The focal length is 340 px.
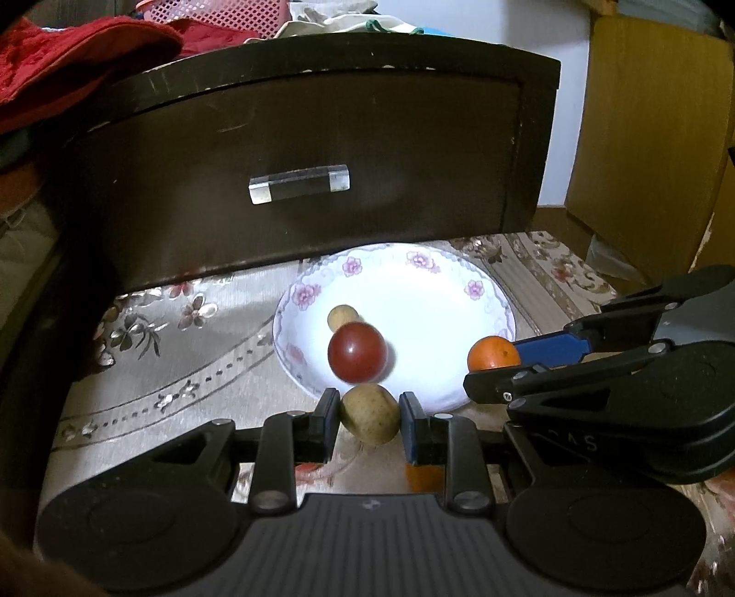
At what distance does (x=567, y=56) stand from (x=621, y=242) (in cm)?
48.1

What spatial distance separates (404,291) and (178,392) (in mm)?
209

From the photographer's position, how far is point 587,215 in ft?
2.429

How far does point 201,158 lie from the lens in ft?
0.821

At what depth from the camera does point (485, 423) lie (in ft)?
0.698

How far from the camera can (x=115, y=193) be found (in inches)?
9.55

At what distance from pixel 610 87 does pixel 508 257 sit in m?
0.667

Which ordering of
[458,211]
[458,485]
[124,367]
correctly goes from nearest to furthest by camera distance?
[458,485] < [124,367] < [458,211]

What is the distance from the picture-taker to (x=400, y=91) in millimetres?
249

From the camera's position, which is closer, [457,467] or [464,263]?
[457,467]

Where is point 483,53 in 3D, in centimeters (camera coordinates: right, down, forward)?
(10.3, -23.9, 22.8)

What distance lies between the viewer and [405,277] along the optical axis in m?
0.307

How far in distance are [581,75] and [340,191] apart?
794mm

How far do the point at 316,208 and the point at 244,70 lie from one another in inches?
5.89

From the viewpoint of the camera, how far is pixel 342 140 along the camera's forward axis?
0.272 m

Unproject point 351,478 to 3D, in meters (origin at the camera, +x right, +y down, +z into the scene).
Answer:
(-0.011, 0.097, 0.192)

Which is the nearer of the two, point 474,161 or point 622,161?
point 474,161

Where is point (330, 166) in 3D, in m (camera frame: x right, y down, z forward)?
(-0.034, -0.137, 0.284)

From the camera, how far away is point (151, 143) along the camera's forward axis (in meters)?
0.226

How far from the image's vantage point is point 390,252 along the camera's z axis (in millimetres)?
311

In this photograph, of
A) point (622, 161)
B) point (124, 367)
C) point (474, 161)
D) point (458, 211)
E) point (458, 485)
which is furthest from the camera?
point (622, 161)

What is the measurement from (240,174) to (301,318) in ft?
0.465

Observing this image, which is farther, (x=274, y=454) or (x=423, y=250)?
(x=423, y=250)
